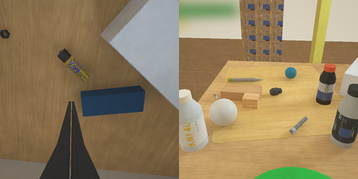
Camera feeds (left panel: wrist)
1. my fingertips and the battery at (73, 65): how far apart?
About 0.120 metres straight-line.
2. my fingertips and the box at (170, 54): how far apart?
About 0.141 metres straight-line.
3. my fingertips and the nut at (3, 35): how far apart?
About 0.182 metres straight-line.
